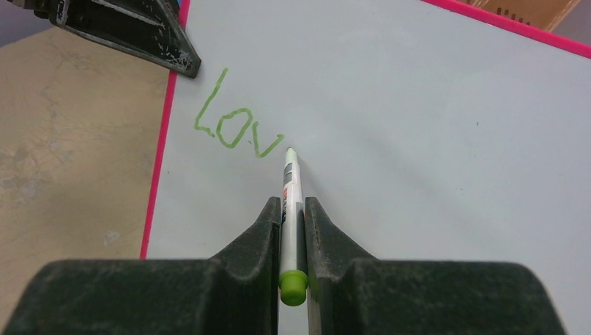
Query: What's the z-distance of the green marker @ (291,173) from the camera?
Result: 7.2 in
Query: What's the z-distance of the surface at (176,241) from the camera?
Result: 10.5 in
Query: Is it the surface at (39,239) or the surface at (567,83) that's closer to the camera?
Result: the surface at (567,83)
